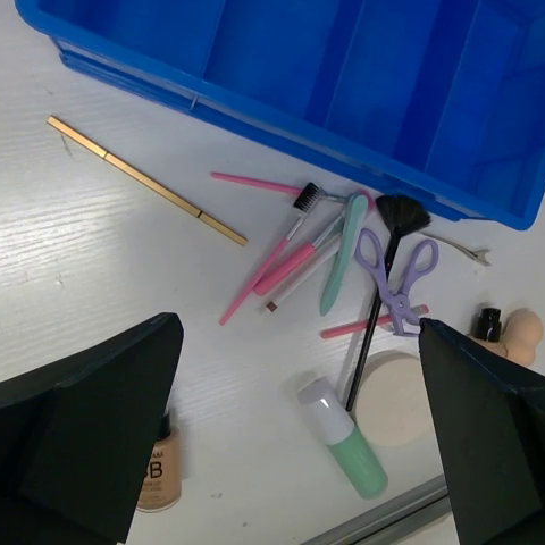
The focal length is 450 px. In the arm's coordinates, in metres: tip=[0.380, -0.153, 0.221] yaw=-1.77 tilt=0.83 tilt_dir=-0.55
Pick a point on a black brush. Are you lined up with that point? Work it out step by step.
Black brush: at (404, 216)
Where the gripper would land, going straight down: (214, 269)
Error right in the picture ≈ 0.162 m
Error up in the picture ≈ 0.042 m
Picture right, in the arm's axes = (cos(yaw), sin(yaw)) = (cos(-1.77), sin(-1.77)) = (-0.198, -0.980)
Picture up, in the arm's axes = (-sin(yaw), cos(yaw)) = (0.980, -0.198)
Move = error right × picture right + error up × picture up = 0.162 × (-0.198, -0.980) + 0.042 × (0.980, -0.198) = (0.009, -0.167) m
Goal = tip + move = (0.380, -0.153) + (0.009, -0.167) = (0.389, -0.320) m
Distance to move = √(0.009² + (-0.167)²) = 0.167 m
Lined up (within 0.02 m)? 0.167 ≥ 0.02, so no
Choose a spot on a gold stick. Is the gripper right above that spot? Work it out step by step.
Gold stick: at (55, 122)
Where the gripper would land, going straight down: (214, 269)
Error right in the picture ≈ -0.103 m
Error up in the picture ≈ 0.101 m
Picture right, in the arm's axes = (cos(yaw), sin(yaw)) = (cos(-1.77), sin(-1.77)) = (-0.198, -0.980)
Picture up, in the arm's axes = (-sin(yaw), cos(yaw)) = (0.980, -0.198)
Move = error right × picture right + error up × picture up = -0.103 × (-0.198, -0.980) + 0.101 × (0.980, -0.198) = (0.119, 0.081) m
Goal = tip + move = (0.380, -0.153) + (0.119, 0.081) = (0.499, -0.072) m
Distance to move = √(0.119² + 0.081²) = 0.144 m
Lined up (within 0.02 m)? 0.144 ≥ 0.02, so no
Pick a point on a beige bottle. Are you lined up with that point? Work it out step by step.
Beige bottle: at (160, 494)
Where the gripper would land, going straight down: (214, 269)
Error right in the picture ≈ -0.047 m
Error up in the picture ≈ -0.158 m
Picture right, in the arm's axes = (cos(yaw), sin(yaw)) = (cos(-1.77), sin(-1.77)) = (-0.198, -0.980)
Picture up, in the arm's axes = (-sin(yaw), cos(yaw)) = (0.980, -0.198)
Move = error right × picture right + error up × picture up = -0.047 × (-0.198, -0.980) + (-0.158) × (0.980, -0.198) = (-0.146, 0.077) m
Goal = tip + move = (0.380, -0.153) + (-0.146, 0.077) = (0.234, -0.076) m
Distance to move = √((-0.146)² + 0.077²) = 0.165 m
Lined up (within 0.02 m)? 0.165 ≥ 0.02, so no
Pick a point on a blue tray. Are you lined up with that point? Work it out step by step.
Blue tray: at (433, 101)
Where the gripper would land, going straight down: (214, 269)
Error right in the picture ≈ 0.160 m
Error up in the picture ≈ 0.128 m
Picture right, in the arm's axes = (cos(yaw), sin(yaw)) = (cos(-1.77), sin(-1.77)) = (-0.198, -0.980)
Picture up, in the arm's axes = (-sin(yaw), cos(yaw)) = (0.980, -0.198)
Move = error right × picture right + error up × picture up = 0.160 × (-0.198, -0.980) + 0.128 × (0.980, -0.198) = (0.094, -0.182) m
Goal = tip + move = (0.380, -0.153) + (0.094, -0.182) = (0.474, -0.335) m
Distance to move = √(0.094² + (-0.182)²) = 0.205 m
Lined up (within 0.02 m)? 0.205 ≥ 0.02, so no
